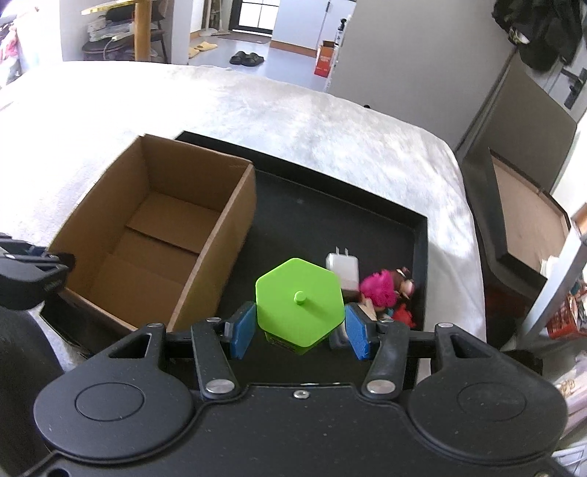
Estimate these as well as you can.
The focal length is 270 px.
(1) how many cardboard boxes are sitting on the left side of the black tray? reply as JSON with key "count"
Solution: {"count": 1}
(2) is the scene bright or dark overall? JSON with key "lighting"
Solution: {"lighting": "bright"}
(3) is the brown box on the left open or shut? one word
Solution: open
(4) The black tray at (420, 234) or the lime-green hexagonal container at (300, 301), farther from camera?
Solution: The black tray.
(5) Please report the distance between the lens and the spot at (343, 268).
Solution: 0.30 meters.
